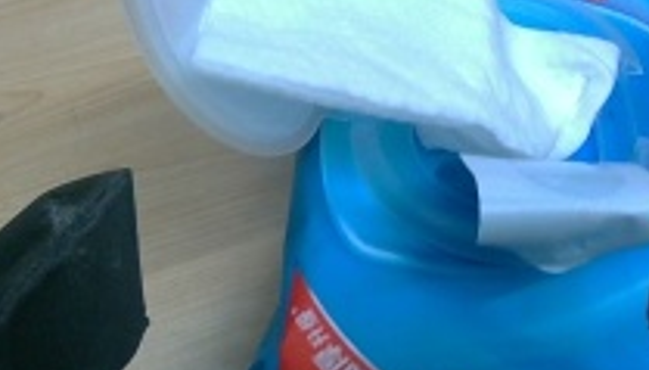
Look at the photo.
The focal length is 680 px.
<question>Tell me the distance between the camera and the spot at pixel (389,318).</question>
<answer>0.139 m.</answer>
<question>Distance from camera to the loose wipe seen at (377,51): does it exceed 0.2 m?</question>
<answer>No.</answer>
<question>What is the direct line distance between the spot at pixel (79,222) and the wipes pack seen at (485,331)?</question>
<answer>0.088 m.</answer>
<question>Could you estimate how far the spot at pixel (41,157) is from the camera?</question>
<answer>0.260 m.</answer>
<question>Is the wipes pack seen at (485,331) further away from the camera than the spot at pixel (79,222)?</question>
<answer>Yes.</answer>
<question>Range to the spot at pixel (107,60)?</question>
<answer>0.292 m.</answer>
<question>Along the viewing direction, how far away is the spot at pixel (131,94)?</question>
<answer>0.280 m.</answer>
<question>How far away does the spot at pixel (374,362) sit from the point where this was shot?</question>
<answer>0.135 m.</answer>
